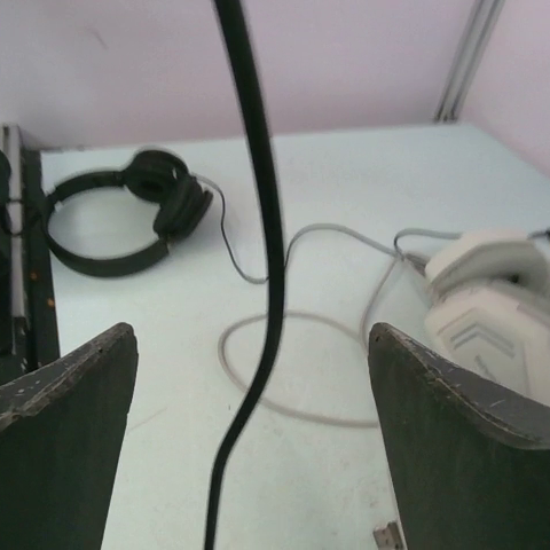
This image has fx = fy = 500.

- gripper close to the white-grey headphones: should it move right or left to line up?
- Right
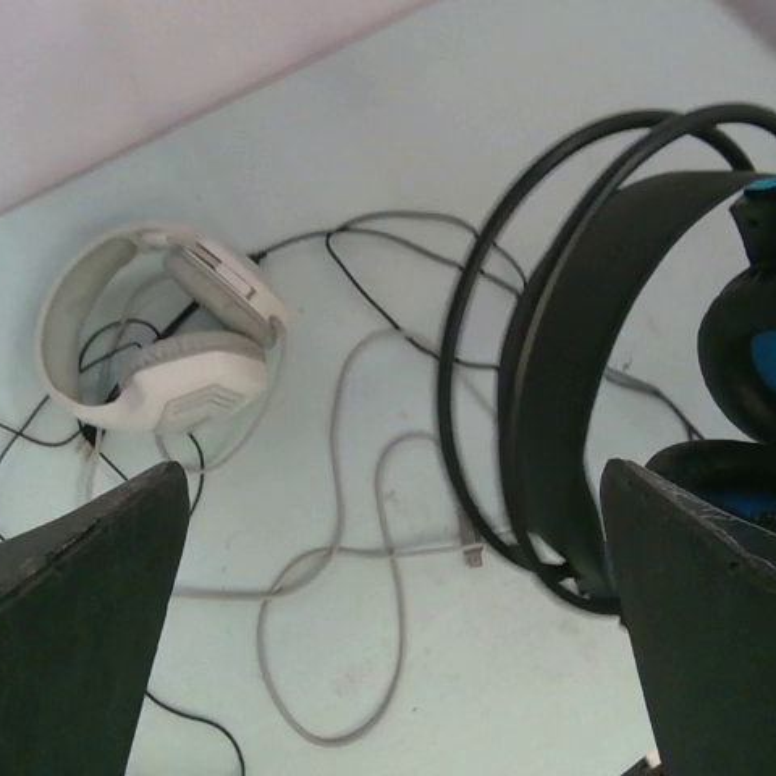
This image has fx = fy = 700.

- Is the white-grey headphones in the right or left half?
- Left
